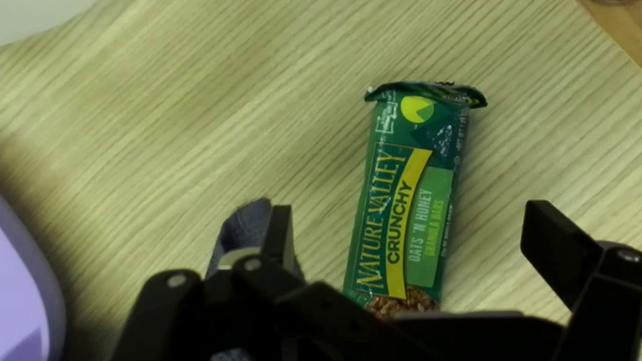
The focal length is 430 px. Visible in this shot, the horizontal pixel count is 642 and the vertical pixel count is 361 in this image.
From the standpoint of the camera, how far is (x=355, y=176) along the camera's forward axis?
0.697ft

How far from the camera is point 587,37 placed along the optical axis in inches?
7.92

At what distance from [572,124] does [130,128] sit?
0.22 m

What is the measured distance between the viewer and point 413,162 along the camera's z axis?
0.19 metres

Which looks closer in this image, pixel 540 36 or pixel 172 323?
pixel 172 323

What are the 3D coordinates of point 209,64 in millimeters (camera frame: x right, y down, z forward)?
(-56, -58, 217)

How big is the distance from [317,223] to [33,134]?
0.509 feet

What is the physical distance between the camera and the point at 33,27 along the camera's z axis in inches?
6.59

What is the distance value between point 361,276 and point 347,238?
0.98 inches

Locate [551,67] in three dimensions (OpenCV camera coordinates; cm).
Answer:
(10.9, -5.4, 20.3)

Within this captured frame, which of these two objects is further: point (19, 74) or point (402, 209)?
point (19, 74)

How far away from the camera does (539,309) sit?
205 mm

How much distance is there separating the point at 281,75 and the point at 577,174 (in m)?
0.15

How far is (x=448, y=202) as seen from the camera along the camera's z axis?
18.9cm

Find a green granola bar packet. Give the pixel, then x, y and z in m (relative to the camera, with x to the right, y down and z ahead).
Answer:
(403, 200), at (0.037, 0.009, 0.192)

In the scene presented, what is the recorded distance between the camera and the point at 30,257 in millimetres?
199

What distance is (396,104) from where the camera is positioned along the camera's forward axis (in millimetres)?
192

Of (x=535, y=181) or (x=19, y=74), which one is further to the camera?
(x=19, y=74)
